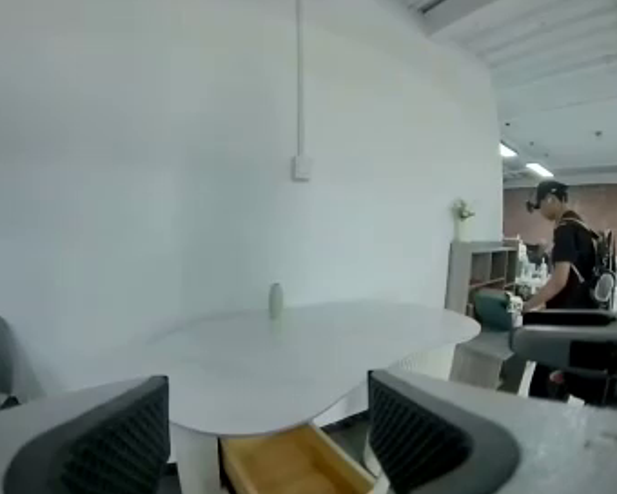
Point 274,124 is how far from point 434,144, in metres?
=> The distance is about 1.032 metres.
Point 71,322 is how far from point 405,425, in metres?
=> The distance is about 1.011 metres.
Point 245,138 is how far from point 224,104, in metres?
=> The distance is about 0.152 metres.
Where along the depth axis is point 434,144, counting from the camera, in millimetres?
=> Point 434,144 sits about 1524 millimetres away.
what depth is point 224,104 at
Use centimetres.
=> 88.8 centimetres.
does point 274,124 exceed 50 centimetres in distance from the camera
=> Yes.
